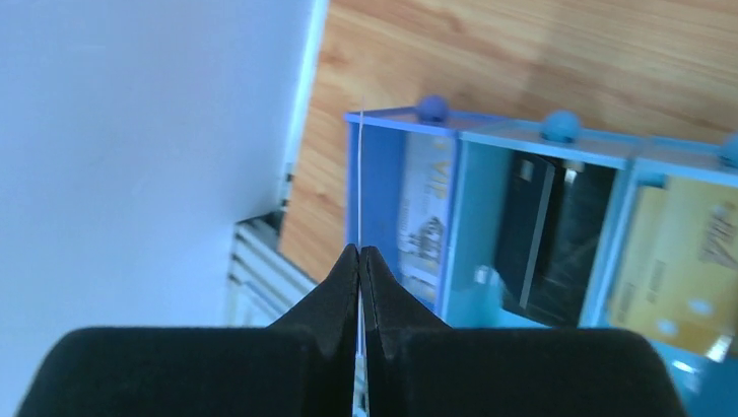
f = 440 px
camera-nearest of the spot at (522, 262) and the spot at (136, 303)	the spot at (522, 262)
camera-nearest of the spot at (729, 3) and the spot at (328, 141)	the spot at (729, 3)
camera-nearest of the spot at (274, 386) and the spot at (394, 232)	the spot at (274, 386)
